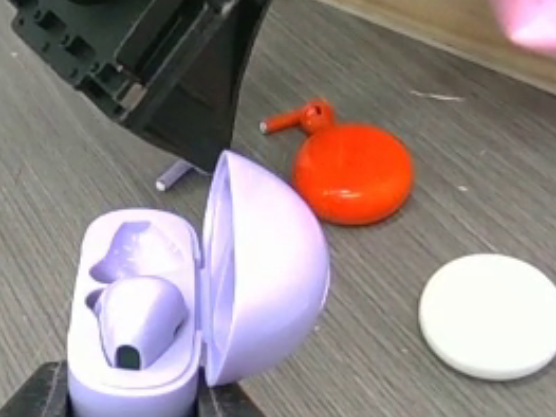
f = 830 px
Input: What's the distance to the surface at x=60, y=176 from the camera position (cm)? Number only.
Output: 37.7
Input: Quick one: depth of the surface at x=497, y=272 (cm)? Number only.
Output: 31.4
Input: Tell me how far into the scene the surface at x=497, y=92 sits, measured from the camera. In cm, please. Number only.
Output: 41.1
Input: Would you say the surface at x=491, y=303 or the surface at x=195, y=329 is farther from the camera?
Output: surface at x=491, y=303
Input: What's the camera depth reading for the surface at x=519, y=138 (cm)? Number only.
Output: 38.9
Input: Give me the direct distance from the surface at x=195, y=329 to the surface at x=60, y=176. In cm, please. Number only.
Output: 26.7
